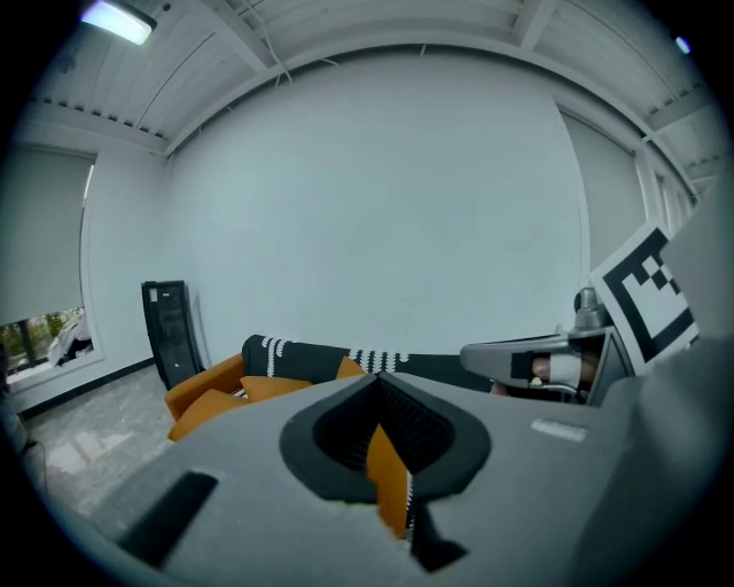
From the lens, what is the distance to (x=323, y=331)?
940 millimetres

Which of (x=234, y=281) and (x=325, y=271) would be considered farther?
(x=234, y=281)

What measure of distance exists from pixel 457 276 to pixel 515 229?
0.386 meters

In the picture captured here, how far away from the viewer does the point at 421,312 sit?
0.818 meters

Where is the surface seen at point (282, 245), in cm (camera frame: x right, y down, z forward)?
(-50.7, -26.8, 92.8)

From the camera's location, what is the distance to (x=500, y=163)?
62.9 cm

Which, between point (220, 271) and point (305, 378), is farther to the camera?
point (220, 271)

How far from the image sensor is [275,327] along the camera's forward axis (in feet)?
3.314

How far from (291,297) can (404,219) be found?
0.742m

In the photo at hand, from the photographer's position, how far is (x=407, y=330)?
33.17 inches

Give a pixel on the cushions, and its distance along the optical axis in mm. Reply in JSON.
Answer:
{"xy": [270, 388], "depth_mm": 562}

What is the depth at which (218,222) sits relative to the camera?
102.7cm

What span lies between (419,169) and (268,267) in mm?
995

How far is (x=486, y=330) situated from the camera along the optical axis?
76.0cm

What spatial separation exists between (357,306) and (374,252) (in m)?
0.285

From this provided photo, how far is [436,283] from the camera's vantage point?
78.7 centimetres

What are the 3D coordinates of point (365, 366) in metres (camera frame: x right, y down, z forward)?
(-0.024, 0.369, 0.820)

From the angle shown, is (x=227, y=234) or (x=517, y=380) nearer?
(x=517, y=380)
